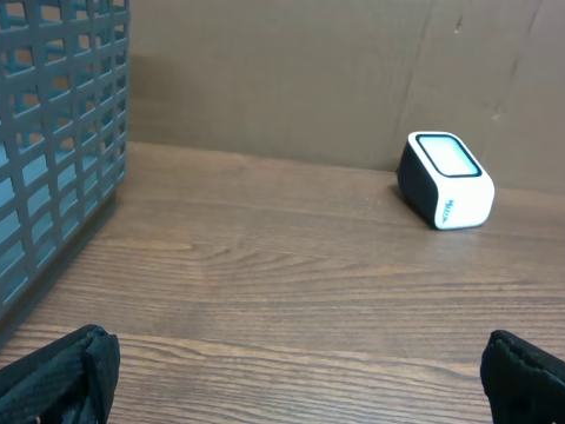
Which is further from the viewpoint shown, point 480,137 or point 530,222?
point 480,137

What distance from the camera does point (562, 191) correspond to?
2.037 ft

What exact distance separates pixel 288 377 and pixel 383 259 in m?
0.185

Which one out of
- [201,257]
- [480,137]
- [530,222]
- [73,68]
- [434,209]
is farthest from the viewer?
[480,137]

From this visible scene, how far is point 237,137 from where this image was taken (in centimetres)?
62.1

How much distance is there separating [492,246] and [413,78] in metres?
0.264

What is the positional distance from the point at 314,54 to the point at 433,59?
170mm

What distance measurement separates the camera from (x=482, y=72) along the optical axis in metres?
0.540

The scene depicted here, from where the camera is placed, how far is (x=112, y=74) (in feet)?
1.129

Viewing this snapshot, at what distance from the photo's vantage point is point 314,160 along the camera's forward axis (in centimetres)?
62.9

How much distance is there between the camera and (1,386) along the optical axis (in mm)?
65

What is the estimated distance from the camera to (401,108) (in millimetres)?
576

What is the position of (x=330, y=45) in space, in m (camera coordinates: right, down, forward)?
(0.068, -0.236, 0.540)

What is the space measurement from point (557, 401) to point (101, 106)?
363 mm

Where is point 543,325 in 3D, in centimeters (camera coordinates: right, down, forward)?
(24.6, 10.7, 34.9)

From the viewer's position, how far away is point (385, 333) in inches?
12.64

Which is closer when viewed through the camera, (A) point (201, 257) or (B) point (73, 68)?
(B) point (73, 68)

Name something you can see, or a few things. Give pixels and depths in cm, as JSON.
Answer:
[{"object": "plain brown wall", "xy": [387, 71], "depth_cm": 55.0}]
